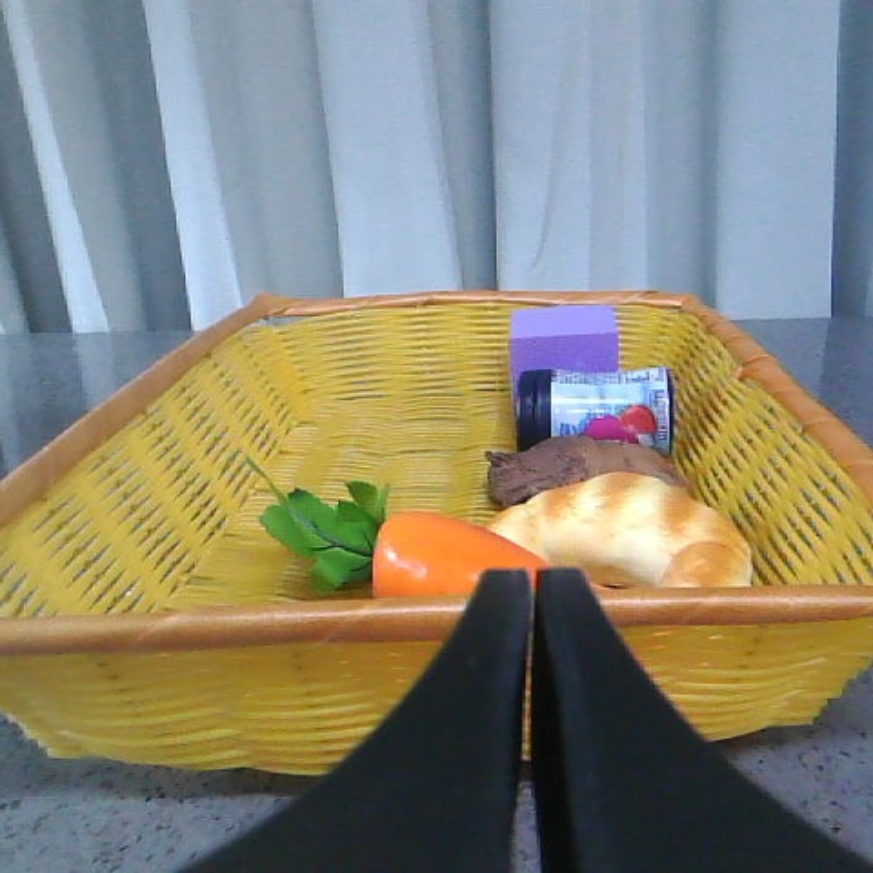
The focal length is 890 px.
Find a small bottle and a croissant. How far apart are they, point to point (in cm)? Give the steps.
Small bottle: pixel (628, 404), depth ≈ 43.7 cm
Croissant: pixel (632, 528), depth ≈ 32.2 cm
Difference in the image plane ≈ 4.7 cm
Depth difference = 43.7 - 32.2 = 11.5 cm
Total distance = √(difference in the image plane² + depth difference²) = √(4.7² + 11.5²) = 12.4 cm
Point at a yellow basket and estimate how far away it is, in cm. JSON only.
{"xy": [133, 622], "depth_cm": 19.8}
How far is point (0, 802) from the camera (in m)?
0.259
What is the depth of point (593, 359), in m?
0.477
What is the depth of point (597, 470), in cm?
39.6
